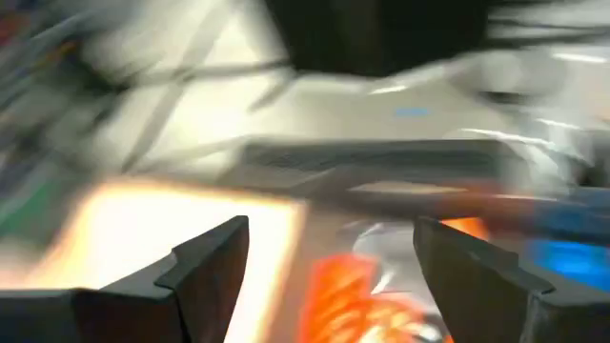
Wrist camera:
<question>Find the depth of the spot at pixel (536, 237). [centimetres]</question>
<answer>around 21 cm</answer>
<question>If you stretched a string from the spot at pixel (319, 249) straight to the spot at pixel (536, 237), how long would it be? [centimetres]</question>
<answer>around 17 cm</answer>
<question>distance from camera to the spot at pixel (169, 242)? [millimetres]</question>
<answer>around 351 mm</answer>
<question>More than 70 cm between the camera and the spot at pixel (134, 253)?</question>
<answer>no</answer>
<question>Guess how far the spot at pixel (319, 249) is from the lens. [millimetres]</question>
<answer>around 282 mm</answer>
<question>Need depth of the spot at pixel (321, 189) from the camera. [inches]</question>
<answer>around 12 in</answer>
